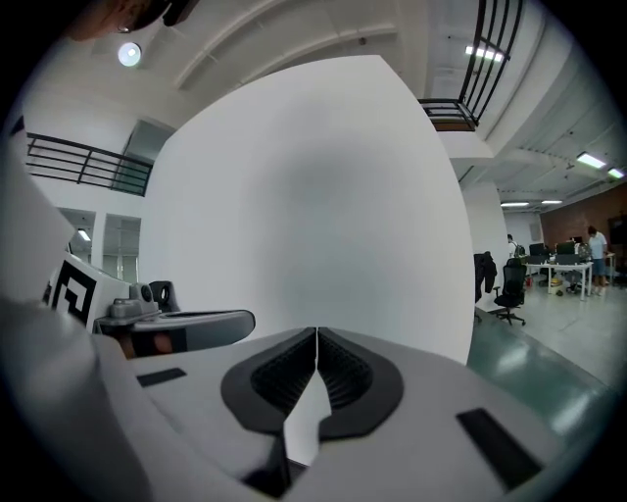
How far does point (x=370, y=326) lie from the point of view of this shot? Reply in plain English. Relative to the camera, point (x=370, y=326) sits at a depth of 320 millimetres.
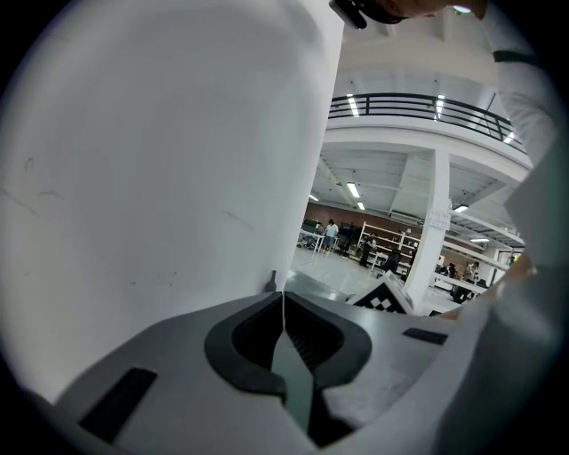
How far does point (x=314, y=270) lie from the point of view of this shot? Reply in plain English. Relative to the camera, point (x=314, y=270) sits at a depth of 2888 millimetres.
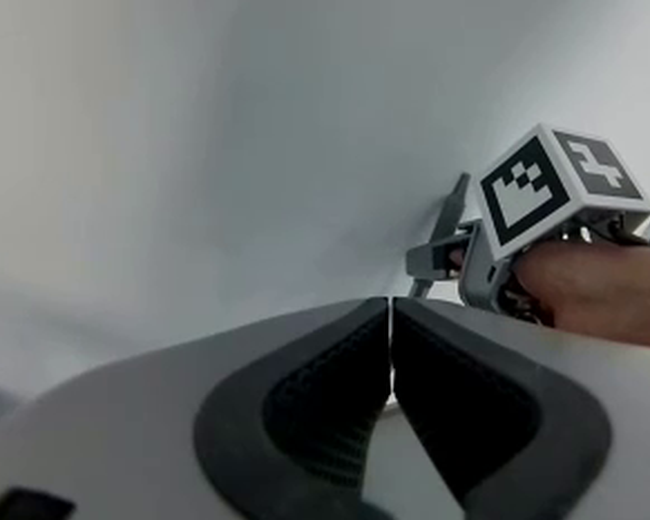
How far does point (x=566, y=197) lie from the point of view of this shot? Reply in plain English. Relative to the camera, point (x=566, y=197) sits at a depth of 146 millimetres.
